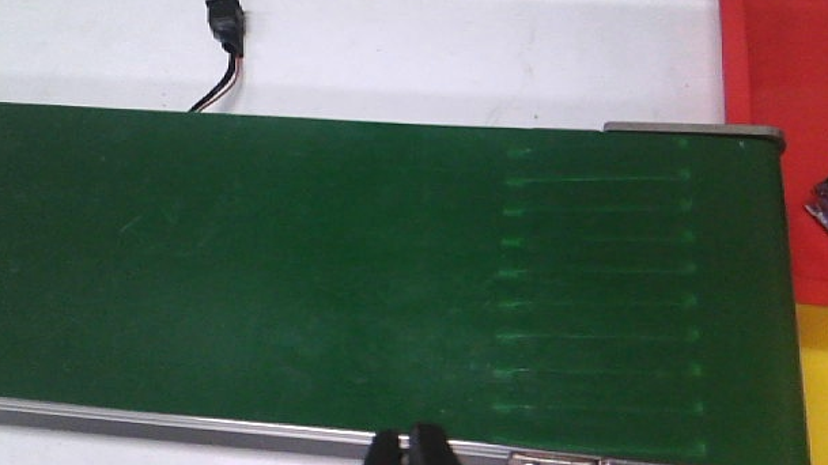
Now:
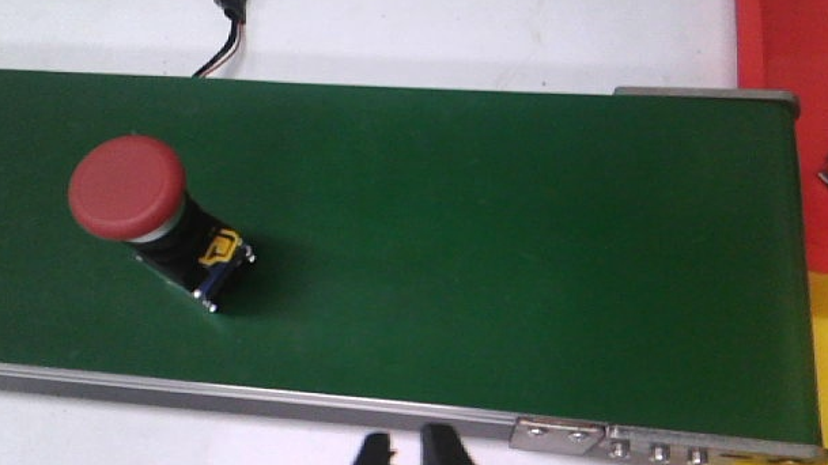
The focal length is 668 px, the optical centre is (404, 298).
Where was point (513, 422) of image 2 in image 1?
[506, 456]
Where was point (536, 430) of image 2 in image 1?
[529, 464]
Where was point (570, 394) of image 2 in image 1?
[562, 429]
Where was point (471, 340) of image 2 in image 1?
[463, 374]
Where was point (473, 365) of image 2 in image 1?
[466, 399]
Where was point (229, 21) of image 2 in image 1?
[227, 54]
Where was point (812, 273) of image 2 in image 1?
[800, 306]
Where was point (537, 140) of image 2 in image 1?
[528, 176]
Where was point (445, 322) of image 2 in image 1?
[437, 356]
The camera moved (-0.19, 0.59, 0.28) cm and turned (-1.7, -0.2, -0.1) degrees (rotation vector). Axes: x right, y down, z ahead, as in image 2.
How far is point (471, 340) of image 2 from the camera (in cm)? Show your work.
In image 1: (463, 374)
Lens distortion: small
With the camera's turn undone = (463, 374) rotated by (1.7, 0.2, 0.1) degrees = (465, 354)
Parallax in y = 354 - 340 = 14 px
Pixels from centre = 354 - 298 = 56 px
Depth = (focal length * move down - pixels from centre * move ahead) / parallax = (668 * 0.59 - 56 * 0.28) / 14 = (394.12 - 15.68) / 14 = 378.44 / 14 = 27.0 cm
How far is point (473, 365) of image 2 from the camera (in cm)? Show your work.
In image 1: (466, 399)
Lens distortion: small
With the camera's turn undone = (466, 399) rotated by (1.7, 0.2, 0.1) degrees = (468, 379)
Parallax in y = 379 - 365 = 14 px
Pixels from centre = 379 - 298 = 81 px
Depth = (focal length * move down - pixels from centre * move ahead) / parallax = (668 * 0.59 - 81 * 0.28) / 14 = (394.12 - 22.68) / 14 = 371.44 / 14 = 26.5 cm
